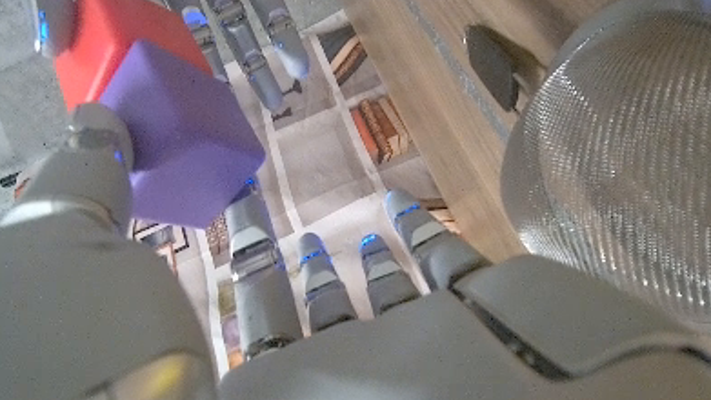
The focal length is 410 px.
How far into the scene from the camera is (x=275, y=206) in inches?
26.84

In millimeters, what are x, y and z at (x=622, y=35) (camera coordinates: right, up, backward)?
(104, 59, -173)

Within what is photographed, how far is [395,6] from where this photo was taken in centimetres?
52.4

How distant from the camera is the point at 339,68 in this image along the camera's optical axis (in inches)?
32.78

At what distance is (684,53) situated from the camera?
153 mm

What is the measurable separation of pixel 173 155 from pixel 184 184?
1.2 centimetres

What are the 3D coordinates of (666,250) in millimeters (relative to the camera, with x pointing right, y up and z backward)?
(111, -17, -156)

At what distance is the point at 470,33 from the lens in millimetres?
336

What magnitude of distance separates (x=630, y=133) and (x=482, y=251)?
38.5 centimetres

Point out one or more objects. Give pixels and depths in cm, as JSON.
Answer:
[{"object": "sieve", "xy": [697, 146], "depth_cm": 14.6}]

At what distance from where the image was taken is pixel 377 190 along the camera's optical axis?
2.144 feet

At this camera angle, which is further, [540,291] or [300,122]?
[300,122]

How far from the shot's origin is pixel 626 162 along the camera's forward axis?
15.8cm

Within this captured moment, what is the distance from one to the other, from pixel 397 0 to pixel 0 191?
40.74 inches

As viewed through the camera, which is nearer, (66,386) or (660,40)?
(66,386)

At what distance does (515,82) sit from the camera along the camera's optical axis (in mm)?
271

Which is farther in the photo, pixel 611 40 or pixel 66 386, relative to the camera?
pixel 611 40
